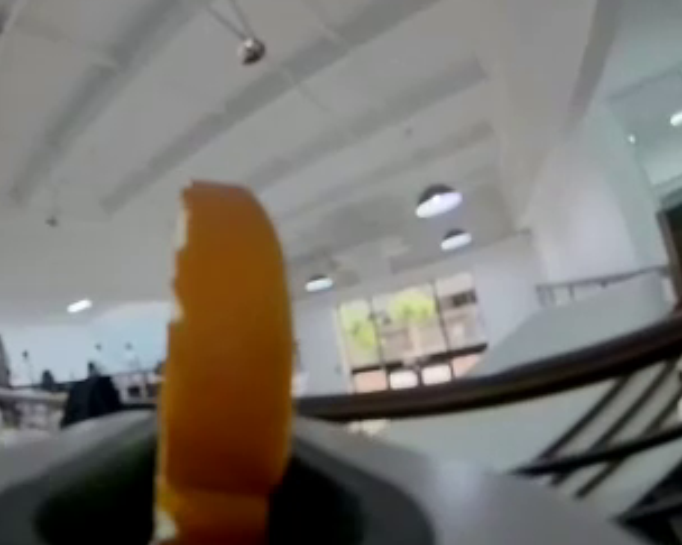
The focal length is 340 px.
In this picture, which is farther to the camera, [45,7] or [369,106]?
[369,106]

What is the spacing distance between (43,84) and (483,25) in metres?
4.568

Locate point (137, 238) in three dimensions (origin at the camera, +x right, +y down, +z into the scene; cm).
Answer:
(-355.1, -59.5, 523.4)

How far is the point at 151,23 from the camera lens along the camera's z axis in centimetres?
204.0

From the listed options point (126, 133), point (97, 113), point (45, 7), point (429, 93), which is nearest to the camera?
point (45, 7)

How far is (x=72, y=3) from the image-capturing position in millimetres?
1497

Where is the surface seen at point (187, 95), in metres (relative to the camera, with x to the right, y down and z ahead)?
(-1.497, -1.910, 3.034)

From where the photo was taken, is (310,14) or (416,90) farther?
(416,90)

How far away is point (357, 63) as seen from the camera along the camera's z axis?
3439 mm

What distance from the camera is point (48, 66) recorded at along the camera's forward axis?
184.0cm

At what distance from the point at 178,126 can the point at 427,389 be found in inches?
154.87

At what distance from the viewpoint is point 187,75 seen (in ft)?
9.091

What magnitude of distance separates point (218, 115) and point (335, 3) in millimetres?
1812

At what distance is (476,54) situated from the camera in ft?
12.754

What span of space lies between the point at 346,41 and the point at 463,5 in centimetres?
128.2

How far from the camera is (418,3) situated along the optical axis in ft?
9.130

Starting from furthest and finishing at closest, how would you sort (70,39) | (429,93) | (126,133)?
(429,93), (126,133), (70,39)

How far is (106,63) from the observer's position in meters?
2.115

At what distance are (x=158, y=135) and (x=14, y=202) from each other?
2449 millimetres

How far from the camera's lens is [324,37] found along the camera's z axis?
2.993 metres

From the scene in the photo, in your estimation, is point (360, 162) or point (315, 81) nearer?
point (315, 81)

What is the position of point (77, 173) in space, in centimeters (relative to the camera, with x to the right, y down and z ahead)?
(-346.5, -137.7, 348.3)

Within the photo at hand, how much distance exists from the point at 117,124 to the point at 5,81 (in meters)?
1.345
